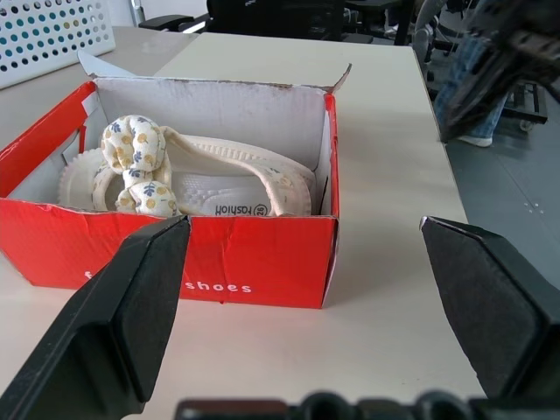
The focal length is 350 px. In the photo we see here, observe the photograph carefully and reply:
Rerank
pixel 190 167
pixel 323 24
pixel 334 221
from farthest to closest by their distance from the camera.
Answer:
pixel 323 24
pixel 190 167
pixel 334 221

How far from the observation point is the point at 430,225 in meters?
0.099

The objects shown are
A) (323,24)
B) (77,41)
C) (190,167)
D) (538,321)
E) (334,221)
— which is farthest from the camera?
(323,24)

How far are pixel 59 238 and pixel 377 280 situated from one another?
0.178 m

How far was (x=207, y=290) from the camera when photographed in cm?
19.6

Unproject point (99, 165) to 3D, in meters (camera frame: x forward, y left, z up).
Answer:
(0.212, 0.111, 0.029)

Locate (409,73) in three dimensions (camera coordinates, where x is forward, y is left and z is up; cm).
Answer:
(48.4, -18.5, 19.8)

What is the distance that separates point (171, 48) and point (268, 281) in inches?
19.56

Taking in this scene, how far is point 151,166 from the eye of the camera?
0.183 meters

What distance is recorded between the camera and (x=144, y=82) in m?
0.257

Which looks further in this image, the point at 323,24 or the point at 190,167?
the point at 323,24

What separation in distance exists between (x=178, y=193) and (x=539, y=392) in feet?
0.593

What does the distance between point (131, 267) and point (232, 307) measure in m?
0.138

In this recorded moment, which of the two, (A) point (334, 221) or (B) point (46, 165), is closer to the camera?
(A) point (334, 221)

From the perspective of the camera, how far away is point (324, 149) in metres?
0.252

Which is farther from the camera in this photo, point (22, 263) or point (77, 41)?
point (77, 41)

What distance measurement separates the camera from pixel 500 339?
0.069 metres

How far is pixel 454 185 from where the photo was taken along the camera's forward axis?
0.294 metres

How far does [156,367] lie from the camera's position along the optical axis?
7.5 centimetres

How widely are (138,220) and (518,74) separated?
0.798 feet

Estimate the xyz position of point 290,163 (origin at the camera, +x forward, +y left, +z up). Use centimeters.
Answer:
(22.7, -0.8, 3.3)

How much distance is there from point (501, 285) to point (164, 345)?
74mm

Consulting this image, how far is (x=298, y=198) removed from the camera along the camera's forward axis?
198 mm
